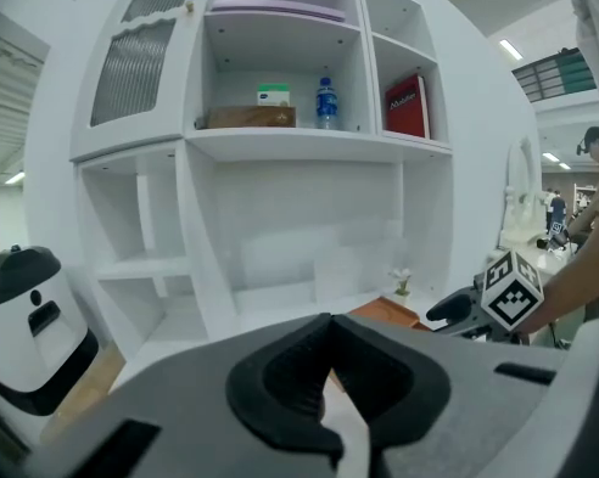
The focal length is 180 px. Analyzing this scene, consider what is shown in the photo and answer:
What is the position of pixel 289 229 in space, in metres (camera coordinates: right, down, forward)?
(-0.038, -0.035, 0.664)

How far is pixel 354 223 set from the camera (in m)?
0.694

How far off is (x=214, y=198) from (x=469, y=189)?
1.113 meters

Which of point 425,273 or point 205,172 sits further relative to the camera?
point 425,273

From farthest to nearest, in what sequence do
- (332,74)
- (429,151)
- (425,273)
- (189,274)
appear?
1. (425,273)
2. (332,74)
3. (429,151)
4. (189,274)

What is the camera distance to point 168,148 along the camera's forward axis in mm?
300

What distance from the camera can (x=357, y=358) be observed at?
80 millimetres

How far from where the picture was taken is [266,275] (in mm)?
691

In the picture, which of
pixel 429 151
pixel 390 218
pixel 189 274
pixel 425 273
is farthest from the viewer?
pixel 390 218

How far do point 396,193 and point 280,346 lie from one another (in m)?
0.778

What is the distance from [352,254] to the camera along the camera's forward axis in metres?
0.646

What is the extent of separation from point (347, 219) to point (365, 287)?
28.3 centimetres

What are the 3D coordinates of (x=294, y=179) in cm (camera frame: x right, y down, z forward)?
(-2.3, -20.8, 62.6)

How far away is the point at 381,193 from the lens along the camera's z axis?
2.237 feet

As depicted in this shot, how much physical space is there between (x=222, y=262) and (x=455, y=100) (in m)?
1.221

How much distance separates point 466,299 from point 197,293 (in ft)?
1.692

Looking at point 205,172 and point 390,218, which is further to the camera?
point 390,218

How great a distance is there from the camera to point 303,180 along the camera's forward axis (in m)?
0.631

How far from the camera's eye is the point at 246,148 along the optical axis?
0.429m

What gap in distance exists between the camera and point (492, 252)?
2.653 feet

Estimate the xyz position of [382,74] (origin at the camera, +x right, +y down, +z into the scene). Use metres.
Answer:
(0.272, -0.584, 0.461)

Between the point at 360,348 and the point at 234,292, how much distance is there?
0.621m
